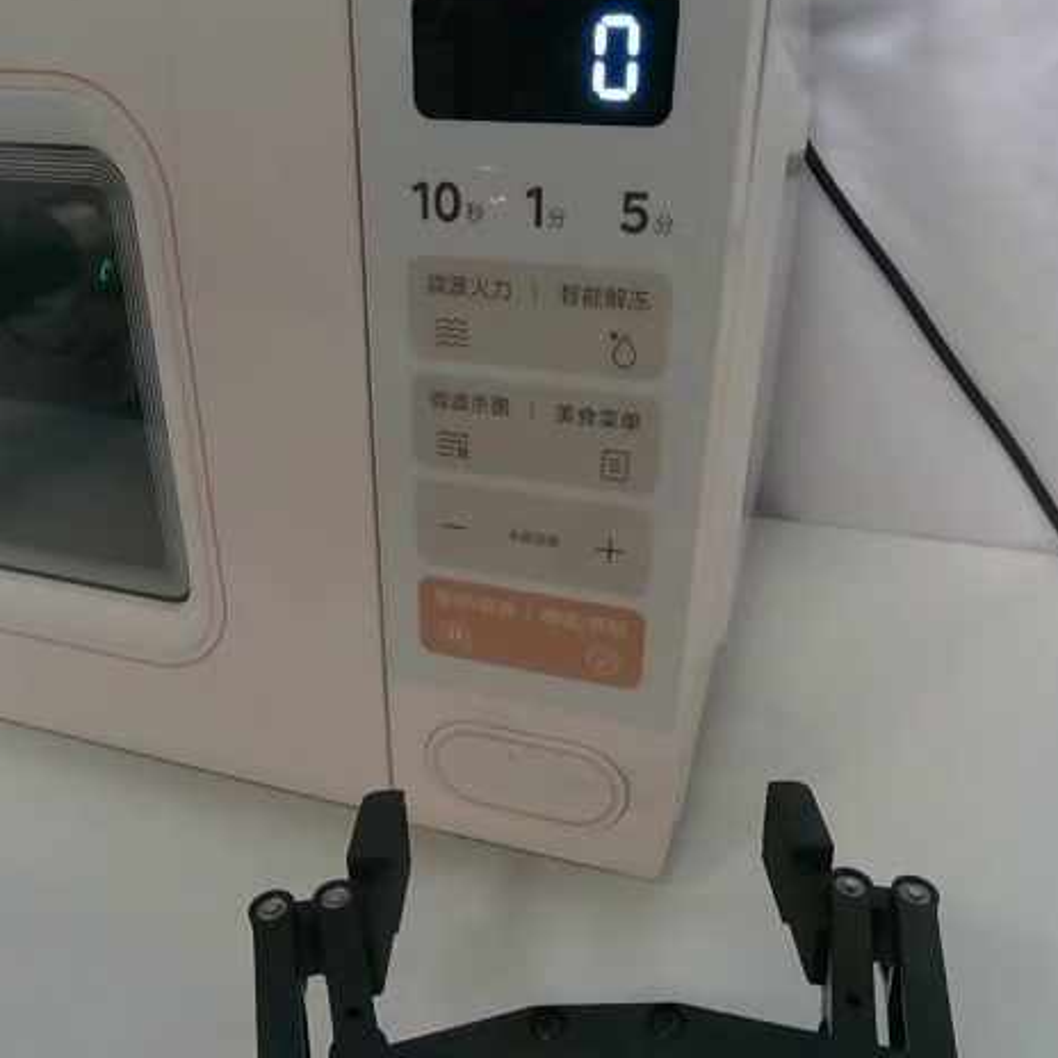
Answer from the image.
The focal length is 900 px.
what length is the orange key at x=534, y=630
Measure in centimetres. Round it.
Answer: ~6 centimetres
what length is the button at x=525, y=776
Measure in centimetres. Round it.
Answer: ~6 centimetres
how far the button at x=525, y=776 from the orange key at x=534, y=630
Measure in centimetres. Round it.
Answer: ~5 centimetres
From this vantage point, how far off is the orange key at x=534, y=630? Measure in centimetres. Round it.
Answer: ~23 centimetres
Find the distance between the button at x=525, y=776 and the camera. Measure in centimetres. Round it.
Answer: ~25 centimetres
